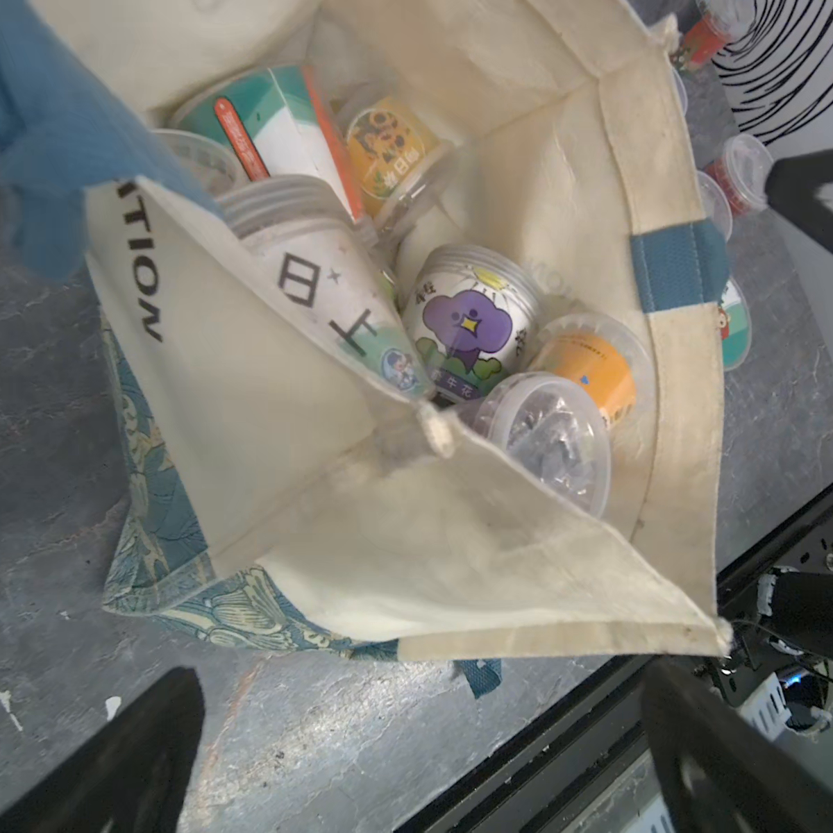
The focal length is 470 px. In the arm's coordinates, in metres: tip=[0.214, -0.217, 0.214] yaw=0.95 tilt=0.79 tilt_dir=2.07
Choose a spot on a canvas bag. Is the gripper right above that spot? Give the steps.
Canvas bag: at (536, 588)
Going straight down, the gripper lands at: (318, 612)
Gap right in the image ≈ 0.048 m
Gap up in the image ≈ 0.014 m
Image right, in the arm's axes = (cos(yaw), sin(yaw)) = (cos(0.95), sin(0.95)) = (0.582, 0.813)
Image up, in the arm's axes = (-sin(yaw), cos(yaw)) = (-0.813, 0.582)
Move = gap right × image right + gap up × image up = 0.048 × (0.582, 0.813) + 0.014 × (-0.813, 0.582) = (0.017, 0.047) m
Goal = tip + move = (0.214, -0.217) + (0.017, 0.047) = (0.231, -0.170) m
Length of the move = √(0.017² + 0.047²) = 0.050 m
Lined up (within 0.02 m)? 0.050 ≥ 0.02, so no
